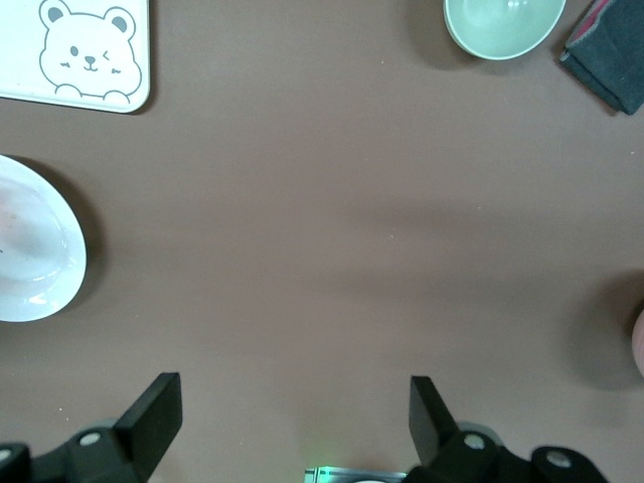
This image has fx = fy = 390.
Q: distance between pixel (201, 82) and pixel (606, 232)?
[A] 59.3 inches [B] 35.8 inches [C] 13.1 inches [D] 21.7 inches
[D]

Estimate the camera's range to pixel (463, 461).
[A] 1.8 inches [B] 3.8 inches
[B]

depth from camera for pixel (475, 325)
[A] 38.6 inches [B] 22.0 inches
[B]

